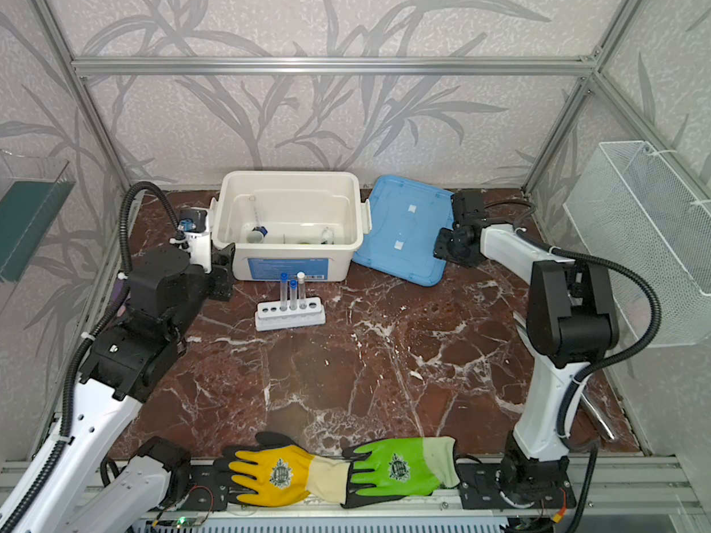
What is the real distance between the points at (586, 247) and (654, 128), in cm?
26.5
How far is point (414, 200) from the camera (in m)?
1.23
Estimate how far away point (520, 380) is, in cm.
89.0
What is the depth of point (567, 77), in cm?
101.8
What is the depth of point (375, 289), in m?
1.03
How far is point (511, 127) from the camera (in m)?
1.14
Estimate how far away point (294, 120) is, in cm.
111.6
